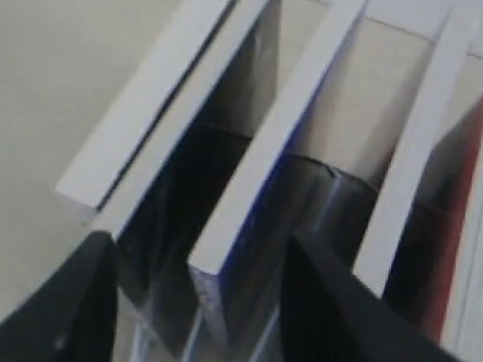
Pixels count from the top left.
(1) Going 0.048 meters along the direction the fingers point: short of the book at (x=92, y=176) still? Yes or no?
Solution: Yes.
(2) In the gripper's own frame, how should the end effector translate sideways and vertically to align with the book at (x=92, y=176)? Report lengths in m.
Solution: 0.038 meters left and 0.020 meters down.
